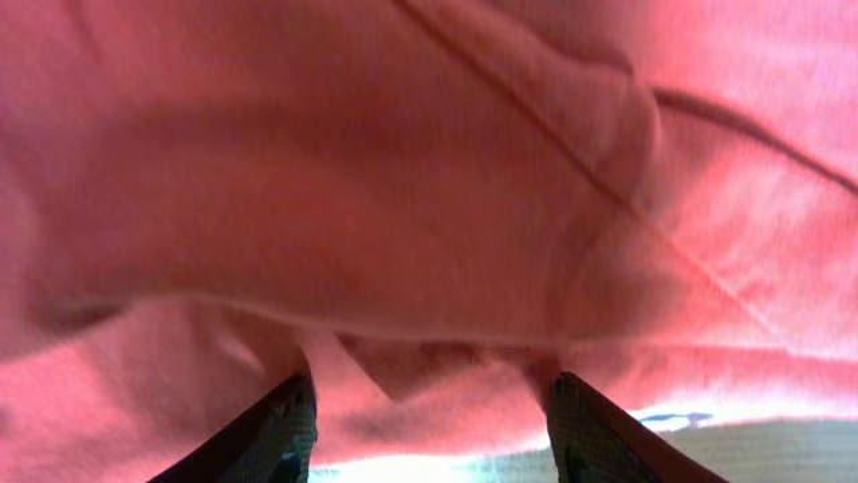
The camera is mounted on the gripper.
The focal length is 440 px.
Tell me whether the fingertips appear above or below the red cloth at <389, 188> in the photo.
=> below
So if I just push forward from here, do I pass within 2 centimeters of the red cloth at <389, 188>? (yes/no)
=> no
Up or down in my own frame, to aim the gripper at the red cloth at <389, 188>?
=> up
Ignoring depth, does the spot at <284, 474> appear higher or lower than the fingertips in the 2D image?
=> lower
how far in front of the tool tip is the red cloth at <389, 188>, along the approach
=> 9 millimeters
